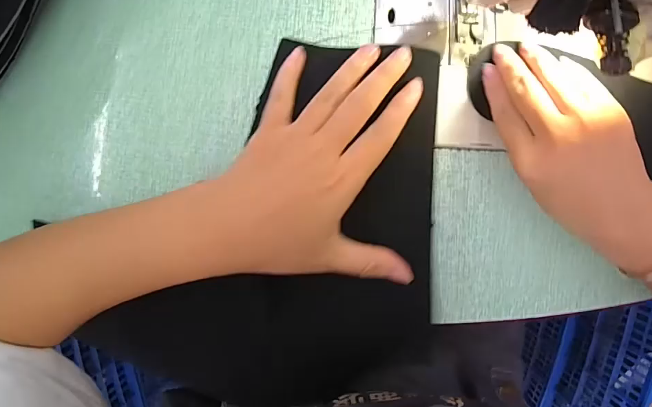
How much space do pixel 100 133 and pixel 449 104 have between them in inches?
9.77

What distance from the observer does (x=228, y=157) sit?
270mm

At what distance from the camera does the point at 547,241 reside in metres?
0.26

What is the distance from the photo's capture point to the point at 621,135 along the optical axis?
182 mm

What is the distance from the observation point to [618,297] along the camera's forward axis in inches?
10.22

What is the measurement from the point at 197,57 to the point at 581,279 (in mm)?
311

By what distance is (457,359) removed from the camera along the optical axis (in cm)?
40.9

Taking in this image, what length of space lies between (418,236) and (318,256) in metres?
0.07

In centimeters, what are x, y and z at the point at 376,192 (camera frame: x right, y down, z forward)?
(3.0, -0.6, 25.2)

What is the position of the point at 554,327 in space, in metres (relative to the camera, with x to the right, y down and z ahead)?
(0.461, 0.286, 0.778)

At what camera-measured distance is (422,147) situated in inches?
10.06

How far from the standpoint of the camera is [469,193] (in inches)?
10.40

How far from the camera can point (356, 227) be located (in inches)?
9.96

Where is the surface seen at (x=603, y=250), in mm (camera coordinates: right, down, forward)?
(154, 34, 203)

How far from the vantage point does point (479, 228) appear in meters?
0.26
